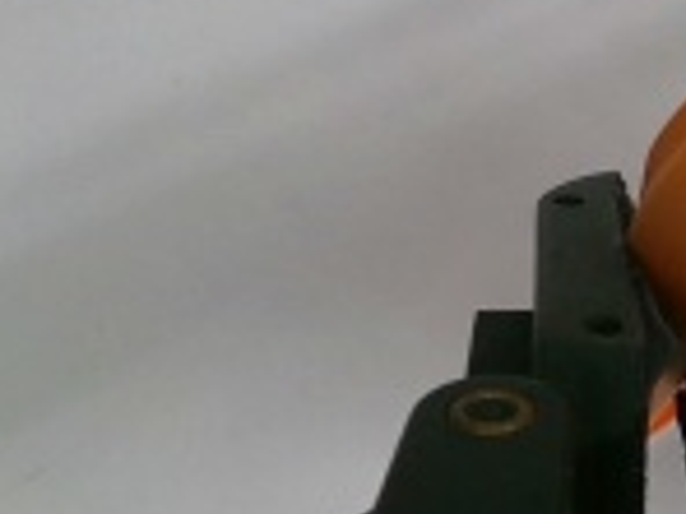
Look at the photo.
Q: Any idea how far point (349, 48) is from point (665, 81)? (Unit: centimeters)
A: That's roughly 8.8 cm.
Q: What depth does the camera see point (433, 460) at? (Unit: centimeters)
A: I'd estimate 6.9 cm.
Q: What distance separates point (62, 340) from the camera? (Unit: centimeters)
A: Roughly 23.3 cm.
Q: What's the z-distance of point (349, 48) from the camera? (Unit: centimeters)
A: Roughly 25.8 cm from the viewpoint.
